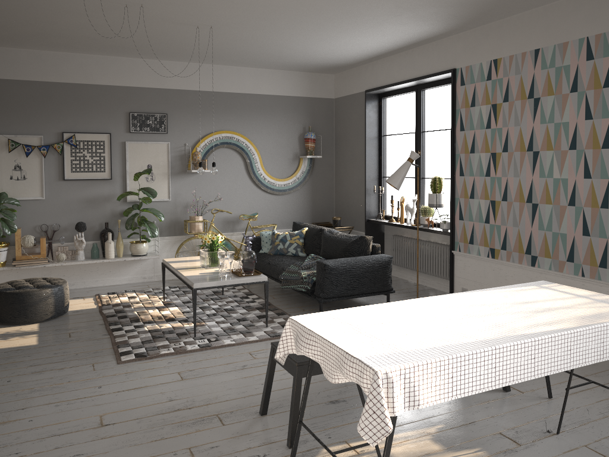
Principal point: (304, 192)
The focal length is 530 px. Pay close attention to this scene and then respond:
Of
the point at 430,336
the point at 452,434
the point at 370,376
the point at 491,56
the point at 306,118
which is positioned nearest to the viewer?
the point at 370,376

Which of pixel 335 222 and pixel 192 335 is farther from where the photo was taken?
pixel 335 222

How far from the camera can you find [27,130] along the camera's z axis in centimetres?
647

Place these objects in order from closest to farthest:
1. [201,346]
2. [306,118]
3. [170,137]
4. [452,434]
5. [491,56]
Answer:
[452,434] < [201,346] < [491,56] < [170,137] < [306,118]

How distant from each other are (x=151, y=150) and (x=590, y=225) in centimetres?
527

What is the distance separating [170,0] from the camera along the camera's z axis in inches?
180

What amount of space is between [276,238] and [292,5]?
3140 millimetres

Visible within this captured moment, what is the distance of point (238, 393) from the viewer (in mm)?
3599

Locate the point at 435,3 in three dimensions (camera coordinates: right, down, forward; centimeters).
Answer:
(118, -169, 472)

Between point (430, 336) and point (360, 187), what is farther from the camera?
point (360, 187)

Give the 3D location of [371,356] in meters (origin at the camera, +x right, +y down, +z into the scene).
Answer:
(0.27, 0.66, 2.11)

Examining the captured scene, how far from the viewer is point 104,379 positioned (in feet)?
12.6

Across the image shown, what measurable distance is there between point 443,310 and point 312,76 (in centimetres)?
590

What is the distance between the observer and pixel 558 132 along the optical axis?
4684 mm

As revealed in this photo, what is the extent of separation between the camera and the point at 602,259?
4338 millimetres

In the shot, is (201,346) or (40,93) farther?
(40,93)

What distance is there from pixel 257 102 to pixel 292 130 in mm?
679

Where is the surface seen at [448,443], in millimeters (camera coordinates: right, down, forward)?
(802, 1401, 2938)

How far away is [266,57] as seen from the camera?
6979 mm

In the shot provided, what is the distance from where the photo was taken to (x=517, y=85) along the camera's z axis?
5078 millimetres

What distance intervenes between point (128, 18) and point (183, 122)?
2.28 meters

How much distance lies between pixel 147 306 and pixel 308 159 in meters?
3.42

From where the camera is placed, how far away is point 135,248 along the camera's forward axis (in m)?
6.82
